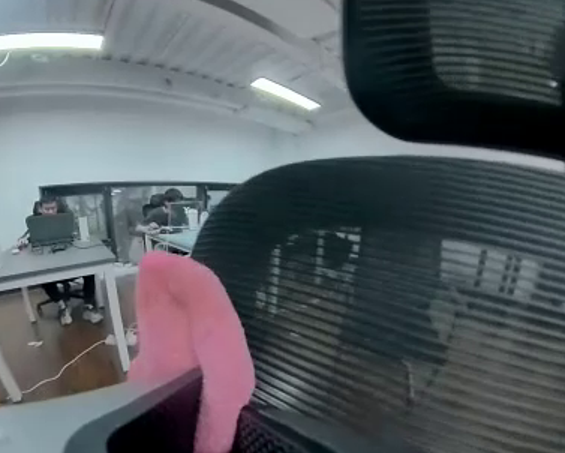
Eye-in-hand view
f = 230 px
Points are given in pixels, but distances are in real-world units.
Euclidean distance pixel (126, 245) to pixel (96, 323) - 1.6 m
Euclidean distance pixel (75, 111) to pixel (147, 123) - 1.0 m
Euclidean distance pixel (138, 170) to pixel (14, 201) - 1.7 m
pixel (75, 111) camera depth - 1.9 m
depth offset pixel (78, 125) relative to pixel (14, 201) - 0.6 m
